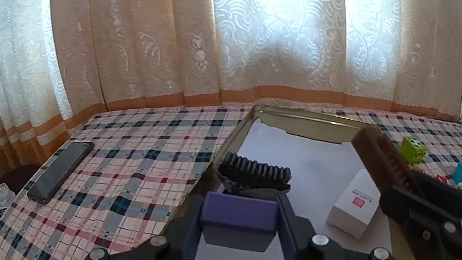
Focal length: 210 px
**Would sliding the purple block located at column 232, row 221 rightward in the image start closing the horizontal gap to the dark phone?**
no

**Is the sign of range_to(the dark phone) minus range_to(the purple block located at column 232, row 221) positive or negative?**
positive

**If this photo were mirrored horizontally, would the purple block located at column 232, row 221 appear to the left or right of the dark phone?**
left

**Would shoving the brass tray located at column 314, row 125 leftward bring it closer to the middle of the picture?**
yes

